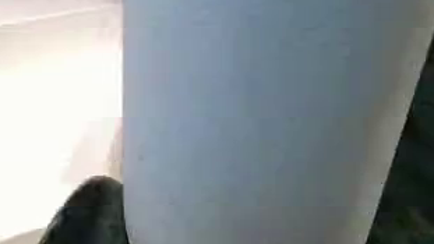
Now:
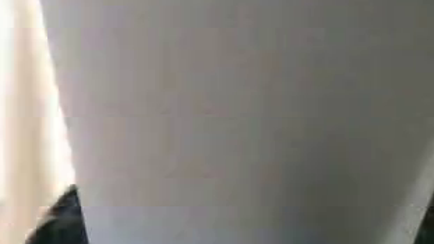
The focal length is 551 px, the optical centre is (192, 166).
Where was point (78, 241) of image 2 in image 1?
on the gripper
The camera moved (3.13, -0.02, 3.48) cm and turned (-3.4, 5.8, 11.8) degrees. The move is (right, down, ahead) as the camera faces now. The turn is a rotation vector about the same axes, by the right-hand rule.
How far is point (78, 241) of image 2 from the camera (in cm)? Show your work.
Same point in image 1: it moves with the camera, so can't triangulate
Depth by eye ≈ 7.5 cm
